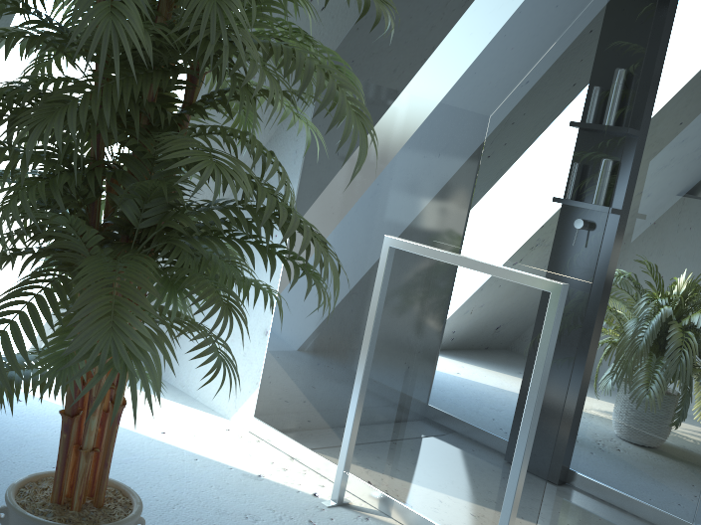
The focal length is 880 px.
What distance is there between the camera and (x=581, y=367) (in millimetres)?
3412

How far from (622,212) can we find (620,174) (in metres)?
0.14

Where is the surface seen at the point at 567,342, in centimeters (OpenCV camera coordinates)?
(57, 21, 239)

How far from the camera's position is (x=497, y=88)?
8.51 ft

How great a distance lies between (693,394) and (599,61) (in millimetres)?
1384

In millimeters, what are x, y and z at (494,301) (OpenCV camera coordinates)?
(410, 112, 2559)

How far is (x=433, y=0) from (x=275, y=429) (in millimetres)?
1580

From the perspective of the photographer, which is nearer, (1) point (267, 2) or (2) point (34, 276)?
(2) point (34, 276)

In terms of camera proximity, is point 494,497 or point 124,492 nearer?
point 124,492

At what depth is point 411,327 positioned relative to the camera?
9.09 ft

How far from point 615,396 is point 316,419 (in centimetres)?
115

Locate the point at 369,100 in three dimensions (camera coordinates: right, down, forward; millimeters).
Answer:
(64, -543, 2958)

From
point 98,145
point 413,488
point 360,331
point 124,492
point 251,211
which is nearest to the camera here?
point 251,211

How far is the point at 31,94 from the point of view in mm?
1484

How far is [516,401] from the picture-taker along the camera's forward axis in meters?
2.49

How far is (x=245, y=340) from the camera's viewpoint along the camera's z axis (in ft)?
11.0

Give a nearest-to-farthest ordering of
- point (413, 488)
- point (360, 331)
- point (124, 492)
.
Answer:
point (124, 492) < point (413, 488) < point (360, 331)

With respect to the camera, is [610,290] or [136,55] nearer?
[136,55]

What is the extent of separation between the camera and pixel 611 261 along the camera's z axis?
3364 mm

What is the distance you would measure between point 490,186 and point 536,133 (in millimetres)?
204

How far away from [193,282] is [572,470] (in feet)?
7.74

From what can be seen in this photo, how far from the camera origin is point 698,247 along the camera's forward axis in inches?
125

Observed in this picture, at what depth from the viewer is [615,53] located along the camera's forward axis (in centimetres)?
234
